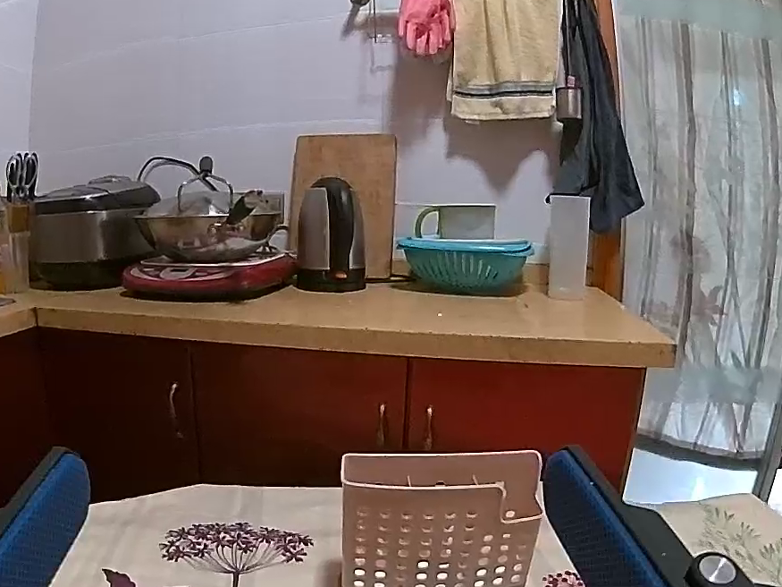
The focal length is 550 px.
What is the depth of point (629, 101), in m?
1.321
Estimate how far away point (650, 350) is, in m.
0.697
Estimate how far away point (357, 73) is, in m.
1.311
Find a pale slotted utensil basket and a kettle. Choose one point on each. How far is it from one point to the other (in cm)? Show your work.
Pale slotted utensil basket: pixel (440, 531), depth ~ 43.6 cm
Kettle: pixel (330, 216), depth ~ 109.3 cm
Gap in the image plane ~ 37.4 cm
Depth gap = 109.3 - 43.6 = 65.7 cm
Distance = sqrt(gap in the image plane**2 + depth gap**2) = sqrt(37.4**2 + 65.7**2) = 75.6 cm
